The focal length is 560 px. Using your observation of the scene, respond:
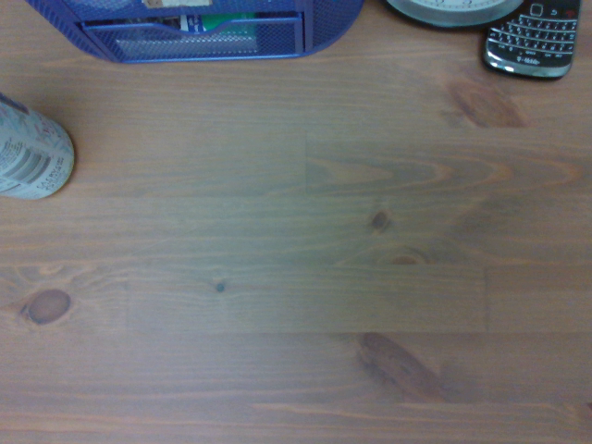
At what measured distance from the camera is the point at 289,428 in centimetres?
38.6

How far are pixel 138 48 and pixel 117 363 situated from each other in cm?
21.3

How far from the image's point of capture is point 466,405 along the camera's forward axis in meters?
0.39

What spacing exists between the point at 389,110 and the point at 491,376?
19.6 cm

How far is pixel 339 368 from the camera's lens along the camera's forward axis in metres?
0.39

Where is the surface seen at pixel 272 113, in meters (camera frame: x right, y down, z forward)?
(-0.017, -0.072, 0.392)

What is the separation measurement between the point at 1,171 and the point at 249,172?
0.497 ft

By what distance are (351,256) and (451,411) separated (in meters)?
0.12

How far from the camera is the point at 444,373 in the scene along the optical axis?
15.22 inches

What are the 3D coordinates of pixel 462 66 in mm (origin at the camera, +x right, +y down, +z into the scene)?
(115, -105, 393)

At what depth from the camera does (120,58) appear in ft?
1.27

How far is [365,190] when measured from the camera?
0.39m

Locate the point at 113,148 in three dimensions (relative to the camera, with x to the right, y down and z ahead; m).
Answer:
(-0.128, -0.047, 0.392)

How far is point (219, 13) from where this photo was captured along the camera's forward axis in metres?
0.33

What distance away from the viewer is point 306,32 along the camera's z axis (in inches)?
14.10

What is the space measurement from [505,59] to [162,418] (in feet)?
1.10

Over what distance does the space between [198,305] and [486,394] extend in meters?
0.21

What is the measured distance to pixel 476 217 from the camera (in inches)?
15.34
